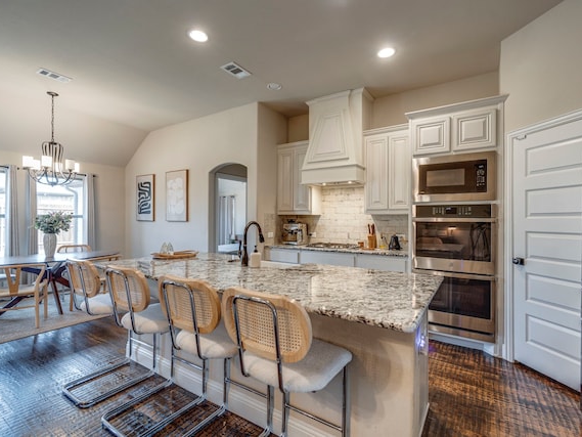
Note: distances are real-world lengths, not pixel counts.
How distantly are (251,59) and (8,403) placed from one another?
364cm

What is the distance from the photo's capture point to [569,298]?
2.31m

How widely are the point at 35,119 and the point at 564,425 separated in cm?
702

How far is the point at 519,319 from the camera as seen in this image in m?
2.72

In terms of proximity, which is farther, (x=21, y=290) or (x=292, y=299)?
(x=21, y=290)

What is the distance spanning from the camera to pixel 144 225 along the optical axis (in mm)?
6191

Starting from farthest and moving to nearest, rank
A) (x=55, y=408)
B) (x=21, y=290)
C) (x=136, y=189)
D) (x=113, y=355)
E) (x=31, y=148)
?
(x=136, y=189) → (x=31, y=148) → (x=21, y=290) → (x=113, y=355) → (x=55, y=408)

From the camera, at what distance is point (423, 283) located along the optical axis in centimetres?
185

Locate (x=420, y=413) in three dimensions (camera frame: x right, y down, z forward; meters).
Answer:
(0.78, 1.18, 1.79)

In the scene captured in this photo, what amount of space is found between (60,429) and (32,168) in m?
3.36

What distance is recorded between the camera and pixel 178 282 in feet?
5.55

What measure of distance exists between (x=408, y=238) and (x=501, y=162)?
1.28 metres

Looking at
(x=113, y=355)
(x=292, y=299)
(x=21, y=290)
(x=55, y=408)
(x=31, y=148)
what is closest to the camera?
(x=292, y=299)

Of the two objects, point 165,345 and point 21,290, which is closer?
point 165,345

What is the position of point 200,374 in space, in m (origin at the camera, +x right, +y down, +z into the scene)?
(-0.67, 1.17, 2.26)

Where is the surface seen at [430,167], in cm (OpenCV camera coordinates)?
(153, -56, 325)

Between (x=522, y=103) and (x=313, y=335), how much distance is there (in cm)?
283

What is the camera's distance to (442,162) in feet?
10.4

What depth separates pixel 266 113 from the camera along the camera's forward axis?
4.67m

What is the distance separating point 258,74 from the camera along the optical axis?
363 centimetres

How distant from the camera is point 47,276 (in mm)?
4099

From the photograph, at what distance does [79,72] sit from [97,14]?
135 centimetres

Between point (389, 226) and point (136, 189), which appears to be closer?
point (389, 226)
